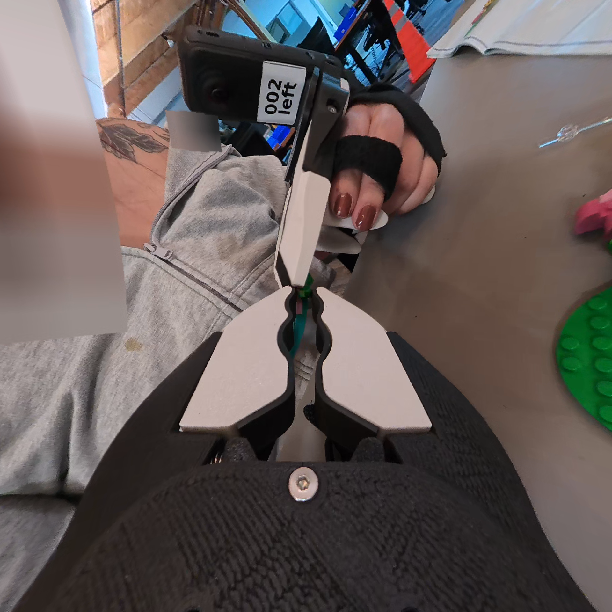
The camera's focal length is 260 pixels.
From the lens, the green round studded plate @ x=590, y=358 is about 9 cm away.
The z-distance from the camera to the assembly @ x=304, y=292 is 13 cm.
The camera is separated from the spot at x=456, y=303 by 14 cm.
The spot at x=100, y=69 is at a depth of 346 cm.
